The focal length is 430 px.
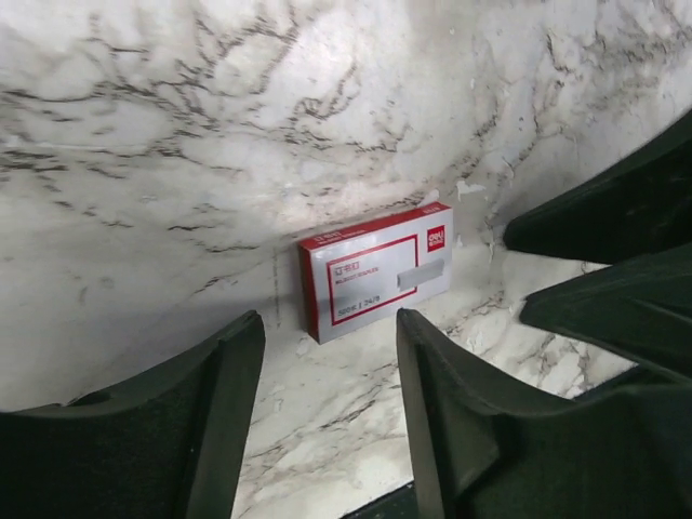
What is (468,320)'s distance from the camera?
0.229m

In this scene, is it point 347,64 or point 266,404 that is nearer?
point 347,64

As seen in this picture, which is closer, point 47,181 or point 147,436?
point 147,436

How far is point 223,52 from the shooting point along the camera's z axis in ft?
0.388

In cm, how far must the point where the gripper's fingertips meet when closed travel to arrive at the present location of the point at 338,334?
1.8

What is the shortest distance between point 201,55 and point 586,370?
0.363m

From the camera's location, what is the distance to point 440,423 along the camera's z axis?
0.288 ft

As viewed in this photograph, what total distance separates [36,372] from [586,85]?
26.6 centimetres

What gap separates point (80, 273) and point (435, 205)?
5.15 inches

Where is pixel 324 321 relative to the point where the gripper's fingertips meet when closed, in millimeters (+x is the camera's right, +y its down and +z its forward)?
(-2, 3, 10)

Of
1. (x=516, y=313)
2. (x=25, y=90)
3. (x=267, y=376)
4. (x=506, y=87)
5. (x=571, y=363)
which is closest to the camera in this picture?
(x=25, y=90)

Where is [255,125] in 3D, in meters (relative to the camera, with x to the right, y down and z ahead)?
(-0.029, -0.043, 0.130)

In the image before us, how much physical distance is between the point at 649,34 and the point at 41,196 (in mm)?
301

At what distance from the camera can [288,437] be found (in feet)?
0.598

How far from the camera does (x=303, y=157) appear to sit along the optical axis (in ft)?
0.468

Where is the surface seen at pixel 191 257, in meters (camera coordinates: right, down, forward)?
(-0.050, -0.002, 0.133)

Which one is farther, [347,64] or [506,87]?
[506,87]

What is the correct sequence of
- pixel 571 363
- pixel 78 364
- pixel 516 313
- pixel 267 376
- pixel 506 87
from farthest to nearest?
pixel 571 363 > pixel 516 313 > pixel 506 87 > pixel 267 376 > pixel 78 364

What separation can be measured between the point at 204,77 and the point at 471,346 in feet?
0.628

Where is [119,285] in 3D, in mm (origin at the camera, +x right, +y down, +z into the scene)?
(-68, 6, 123)

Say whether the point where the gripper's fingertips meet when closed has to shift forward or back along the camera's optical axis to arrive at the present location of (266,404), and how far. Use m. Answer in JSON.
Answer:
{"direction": "forward", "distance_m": 0.020}

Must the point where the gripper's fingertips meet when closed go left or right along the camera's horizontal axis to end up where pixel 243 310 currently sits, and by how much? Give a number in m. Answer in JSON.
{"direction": "left", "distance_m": 0.030}

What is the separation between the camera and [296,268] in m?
0.156

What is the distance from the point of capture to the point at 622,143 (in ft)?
0.852

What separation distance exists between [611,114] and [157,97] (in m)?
0.244

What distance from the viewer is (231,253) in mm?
140

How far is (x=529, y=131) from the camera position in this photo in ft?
0.673
